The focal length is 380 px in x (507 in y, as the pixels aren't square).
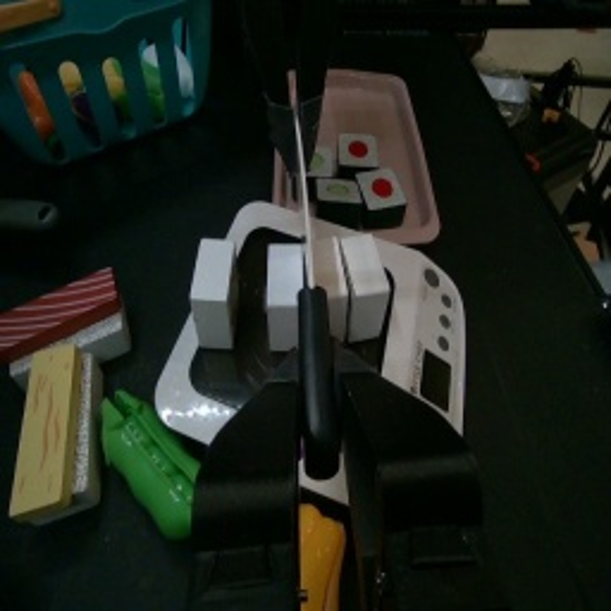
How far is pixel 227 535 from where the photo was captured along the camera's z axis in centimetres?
7.0

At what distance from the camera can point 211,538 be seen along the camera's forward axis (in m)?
0.070

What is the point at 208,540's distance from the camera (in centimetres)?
7.0

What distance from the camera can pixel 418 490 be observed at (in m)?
0.071
